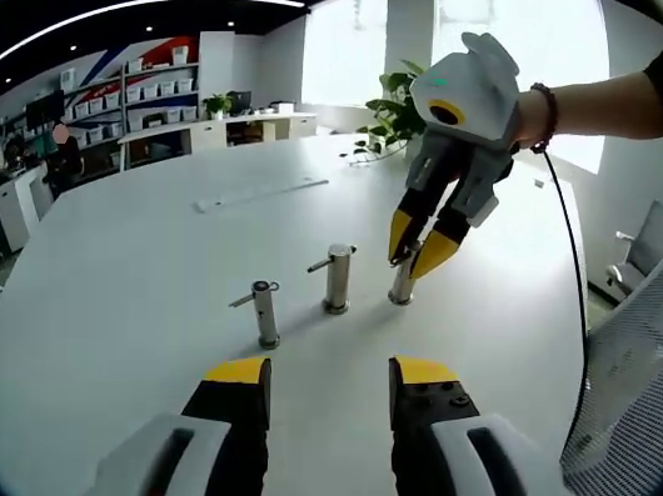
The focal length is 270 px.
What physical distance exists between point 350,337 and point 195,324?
0.470ft

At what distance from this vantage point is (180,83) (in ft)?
11.74

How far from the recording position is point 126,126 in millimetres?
3271

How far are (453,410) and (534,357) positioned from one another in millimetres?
213

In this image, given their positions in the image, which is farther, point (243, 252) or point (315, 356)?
point (243, 252)

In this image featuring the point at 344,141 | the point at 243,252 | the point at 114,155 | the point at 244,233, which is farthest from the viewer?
the point at 114,155

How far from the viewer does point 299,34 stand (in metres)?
3.52

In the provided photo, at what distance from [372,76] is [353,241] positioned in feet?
11.13

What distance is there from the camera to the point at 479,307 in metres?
0.26

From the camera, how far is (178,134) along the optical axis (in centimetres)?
346.6

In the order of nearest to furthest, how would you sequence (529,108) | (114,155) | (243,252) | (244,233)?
(529,108) < (243,252) < (244,233) < (114,155)

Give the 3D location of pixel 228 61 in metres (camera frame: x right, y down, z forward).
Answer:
(-2.029, -3.706, 4.019)

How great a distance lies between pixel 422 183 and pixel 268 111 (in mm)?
3835

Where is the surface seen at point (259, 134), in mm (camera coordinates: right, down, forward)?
(-1009, -1607, 3404)

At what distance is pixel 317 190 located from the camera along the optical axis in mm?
539

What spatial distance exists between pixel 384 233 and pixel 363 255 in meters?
0.08

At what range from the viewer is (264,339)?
0.20m

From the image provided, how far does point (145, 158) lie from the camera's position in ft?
10.93

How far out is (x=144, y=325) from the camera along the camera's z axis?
0.667 ft

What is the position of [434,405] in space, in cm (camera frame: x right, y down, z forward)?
(3.4, 5.2, 7.1)

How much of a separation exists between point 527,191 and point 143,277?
1.07 metres

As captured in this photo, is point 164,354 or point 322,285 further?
point 322,285

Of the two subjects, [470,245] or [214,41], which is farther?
[214,41]
